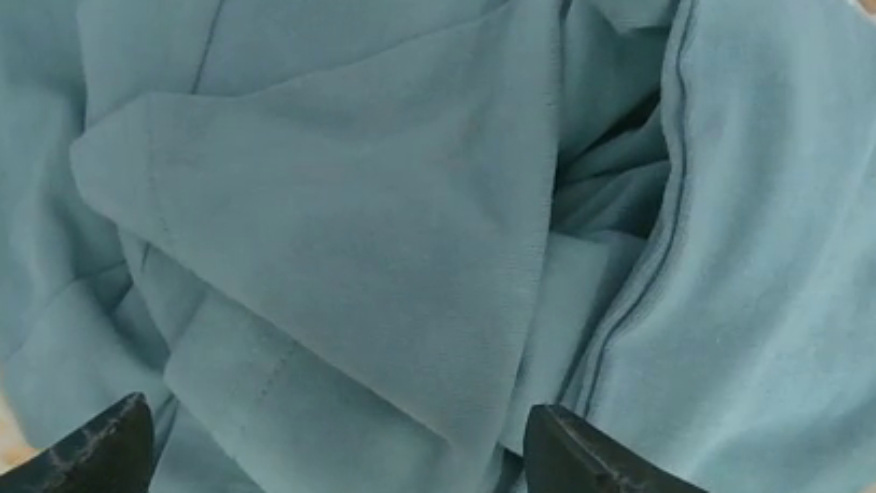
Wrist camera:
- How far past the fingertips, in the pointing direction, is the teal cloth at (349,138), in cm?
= 6.3
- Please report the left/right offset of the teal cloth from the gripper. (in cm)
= 0.1 right
